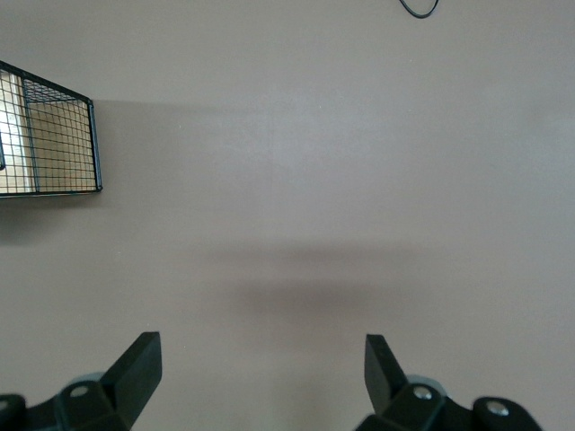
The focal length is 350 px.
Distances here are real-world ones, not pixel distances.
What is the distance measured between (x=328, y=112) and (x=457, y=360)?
19.37 inches

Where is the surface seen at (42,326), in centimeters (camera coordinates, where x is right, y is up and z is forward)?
(-45.3, -20.1, 63.0)

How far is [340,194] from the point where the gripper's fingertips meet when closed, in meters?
0.45

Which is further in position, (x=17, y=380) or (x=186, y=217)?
(x=17, y=380)

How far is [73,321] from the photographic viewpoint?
628 mm

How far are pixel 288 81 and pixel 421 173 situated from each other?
0.887 ft

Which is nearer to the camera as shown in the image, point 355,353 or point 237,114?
point 237,114

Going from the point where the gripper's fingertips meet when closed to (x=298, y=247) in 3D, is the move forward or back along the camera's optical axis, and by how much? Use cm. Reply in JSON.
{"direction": "forward", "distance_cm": 43.9}

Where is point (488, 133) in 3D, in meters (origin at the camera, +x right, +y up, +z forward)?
(0.330, 0.139, 0.574)

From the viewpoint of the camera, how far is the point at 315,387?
0.63 meters

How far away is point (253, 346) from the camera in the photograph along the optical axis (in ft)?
2.04

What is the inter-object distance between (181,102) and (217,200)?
0.574 ft

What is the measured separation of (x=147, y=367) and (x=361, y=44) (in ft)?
1.88

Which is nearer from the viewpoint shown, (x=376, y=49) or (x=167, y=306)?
(x=376, y=49)

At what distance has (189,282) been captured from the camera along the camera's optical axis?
2.015 feet

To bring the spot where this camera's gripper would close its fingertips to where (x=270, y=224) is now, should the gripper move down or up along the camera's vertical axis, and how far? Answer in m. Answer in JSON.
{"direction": "up", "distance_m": 0.046}

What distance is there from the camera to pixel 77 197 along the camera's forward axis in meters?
0.60

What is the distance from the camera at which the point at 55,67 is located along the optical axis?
0.58 metres

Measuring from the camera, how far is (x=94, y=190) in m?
0.58

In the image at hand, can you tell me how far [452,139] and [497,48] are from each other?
16.1 cm

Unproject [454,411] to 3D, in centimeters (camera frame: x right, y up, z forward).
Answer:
(4.9, -5.8, 10.3)

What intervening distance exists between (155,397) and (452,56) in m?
0.79

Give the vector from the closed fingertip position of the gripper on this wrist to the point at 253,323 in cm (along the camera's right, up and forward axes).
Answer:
(-5.3, -13.1, 45.5)

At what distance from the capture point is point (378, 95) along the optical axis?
1.876ft

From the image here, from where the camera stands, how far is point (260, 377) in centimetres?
62.9
